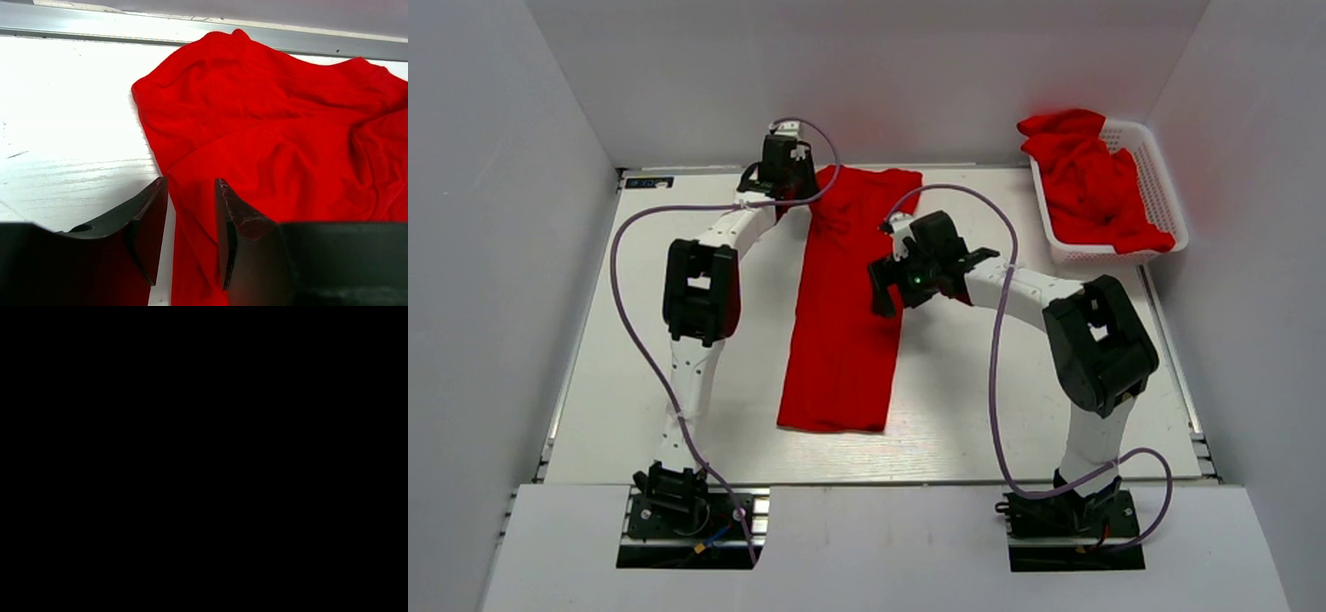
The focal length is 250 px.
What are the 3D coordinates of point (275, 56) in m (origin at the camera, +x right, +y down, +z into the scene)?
(0.066, -0.084, 0.213)

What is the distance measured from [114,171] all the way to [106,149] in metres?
0.02

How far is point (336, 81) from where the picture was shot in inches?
8.96

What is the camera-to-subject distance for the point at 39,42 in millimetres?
174

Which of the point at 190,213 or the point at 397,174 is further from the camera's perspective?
the point at 397,174

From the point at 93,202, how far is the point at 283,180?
0.484 feet

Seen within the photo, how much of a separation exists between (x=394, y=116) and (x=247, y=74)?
12.8cm

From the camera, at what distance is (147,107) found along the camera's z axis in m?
0.17

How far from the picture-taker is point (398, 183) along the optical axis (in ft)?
0.68

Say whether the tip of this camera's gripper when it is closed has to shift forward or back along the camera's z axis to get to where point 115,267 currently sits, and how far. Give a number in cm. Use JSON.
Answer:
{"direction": "back", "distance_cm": 8.3}

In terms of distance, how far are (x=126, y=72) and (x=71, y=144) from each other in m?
0.07

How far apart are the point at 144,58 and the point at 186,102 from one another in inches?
1.89

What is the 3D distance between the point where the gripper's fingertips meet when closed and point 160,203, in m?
0.02

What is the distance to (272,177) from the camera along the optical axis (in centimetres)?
20.3

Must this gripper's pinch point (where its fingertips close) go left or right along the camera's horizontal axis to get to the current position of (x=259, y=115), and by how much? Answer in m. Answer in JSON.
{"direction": "right", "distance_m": 0.055}

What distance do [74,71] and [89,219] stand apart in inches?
4.18

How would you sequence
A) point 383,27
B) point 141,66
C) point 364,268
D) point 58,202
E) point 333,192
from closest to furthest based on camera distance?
point 364,268
point 58,202
point 141,66
point 333,192
point 383,27

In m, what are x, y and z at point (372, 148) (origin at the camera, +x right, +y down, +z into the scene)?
(0.149, -0.006, 0.212)

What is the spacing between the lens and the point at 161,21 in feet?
0.69

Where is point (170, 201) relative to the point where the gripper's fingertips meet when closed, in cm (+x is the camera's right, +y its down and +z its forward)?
(-1.6, 1.8, 4.1)

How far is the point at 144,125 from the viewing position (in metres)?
0.18

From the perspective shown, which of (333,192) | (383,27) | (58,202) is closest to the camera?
(58,202)

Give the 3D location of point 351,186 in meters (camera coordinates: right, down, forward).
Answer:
(0.135, 0.028, 0.218)

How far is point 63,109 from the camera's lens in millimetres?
175

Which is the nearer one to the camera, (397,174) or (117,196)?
(117,196)

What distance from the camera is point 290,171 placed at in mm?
207

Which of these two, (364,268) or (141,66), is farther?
(141,66)
